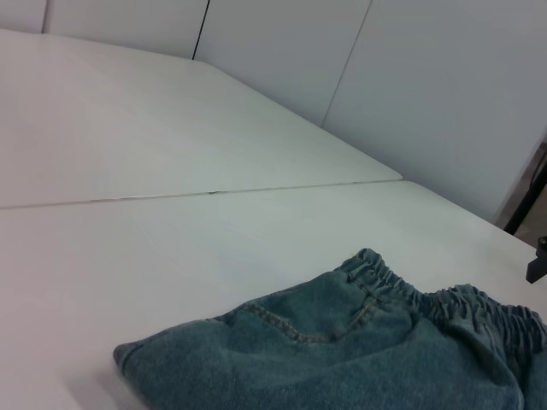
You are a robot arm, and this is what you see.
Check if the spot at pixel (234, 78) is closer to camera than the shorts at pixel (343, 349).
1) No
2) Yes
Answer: 1)
